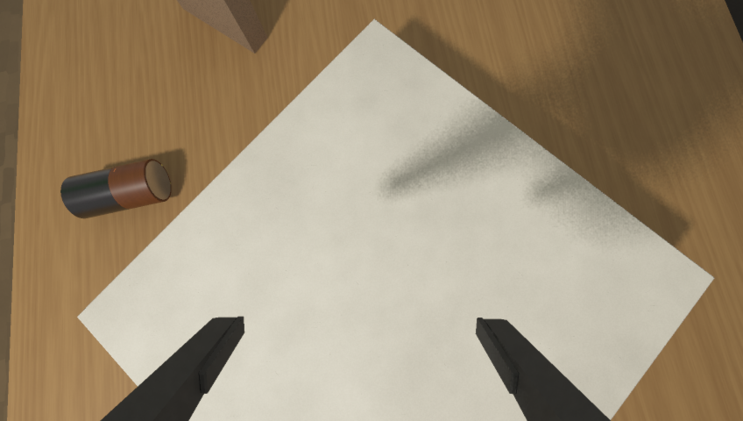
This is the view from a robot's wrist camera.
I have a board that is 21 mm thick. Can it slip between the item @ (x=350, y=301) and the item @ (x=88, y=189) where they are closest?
yes
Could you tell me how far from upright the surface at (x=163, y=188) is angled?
0 deg
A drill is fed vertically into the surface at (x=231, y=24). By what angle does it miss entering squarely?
90 deg
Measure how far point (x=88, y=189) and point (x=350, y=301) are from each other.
207 mm
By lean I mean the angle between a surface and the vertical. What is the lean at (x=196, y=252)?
90 deg
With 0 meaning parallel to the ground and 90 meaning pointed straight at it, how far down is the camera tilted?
78 deg
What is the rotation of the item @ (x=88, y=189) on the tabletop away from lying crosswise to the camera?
12 deg
